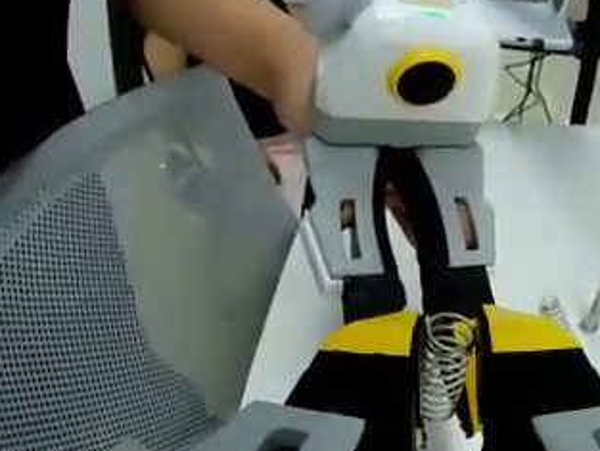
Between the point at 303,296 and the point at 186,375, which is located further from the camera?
the point at 303,296

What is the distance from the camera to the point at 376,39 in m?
0.12

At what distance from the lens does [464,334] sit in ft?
0.47

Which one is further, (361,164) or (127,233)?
(127,233)

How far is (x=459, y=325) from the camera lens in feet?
0.47

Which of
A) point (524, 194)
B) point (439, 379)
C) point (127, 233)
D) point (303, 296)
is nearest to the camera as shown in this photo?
point (439, 379)

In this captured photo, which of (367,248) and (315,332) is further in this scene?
(315,332)

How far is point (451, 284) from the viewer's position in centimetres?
15.2

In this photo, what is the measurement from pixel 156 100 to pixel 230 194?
0.316 feet

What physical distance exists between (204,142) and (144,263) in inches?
4.29

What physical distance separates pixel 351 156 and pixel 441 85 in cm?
5.0

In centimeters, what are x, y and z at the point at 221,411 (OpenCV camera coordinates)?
(-6.5, 13.3, 26.9)

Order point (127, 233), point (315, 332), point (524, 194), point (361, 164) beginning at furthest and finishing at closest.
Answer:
1. point (524, 194)
2. point (315, 332)
3. point (127, 233)
4. point (361, 164)

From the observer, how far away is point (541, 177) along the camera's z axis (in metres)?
0.42

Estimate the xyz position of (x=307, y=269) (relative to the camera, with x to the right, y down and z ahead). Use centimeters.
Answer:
(0.5, 3.8, 35.2)

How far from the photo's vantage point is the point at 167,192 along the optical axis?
0.922ft

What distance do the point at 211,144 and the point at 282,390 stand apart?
189 mm

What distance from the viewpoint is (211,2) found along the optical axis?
24.6cm

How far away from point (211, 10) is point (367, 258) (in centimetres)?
19.9

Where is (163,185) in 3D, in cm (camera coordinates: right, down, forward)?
(-9.8, -2.3, 27.9)

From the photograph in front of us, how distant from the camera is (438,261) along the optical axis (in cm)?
15.9

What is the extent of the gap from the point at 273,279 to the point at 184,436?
0.16 metres

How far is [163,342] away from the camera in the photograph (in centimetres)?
25.2
